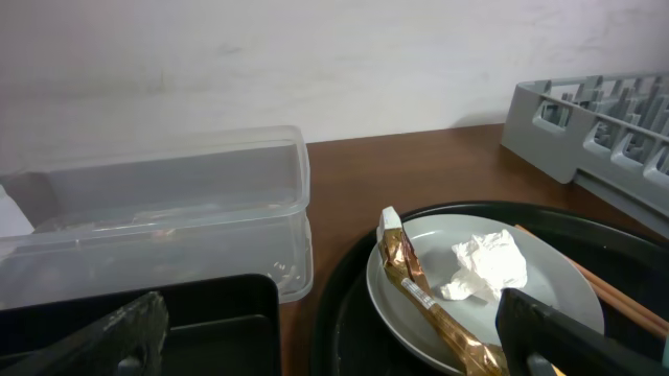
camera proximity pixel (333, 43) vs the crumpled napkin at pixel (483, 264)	the crumpled napkin at pixel (483, 264)
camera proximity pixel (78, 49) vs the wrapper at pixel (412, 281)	the wrapper at pixel (412, 281)
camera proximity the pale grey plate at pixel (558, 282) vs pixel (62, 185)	the pale grey plate at pixel (558, 282)
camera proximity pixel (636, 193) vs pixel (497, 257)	pixel (497, 257)
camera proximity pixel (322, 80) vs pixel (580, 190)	pixel (580, 190)
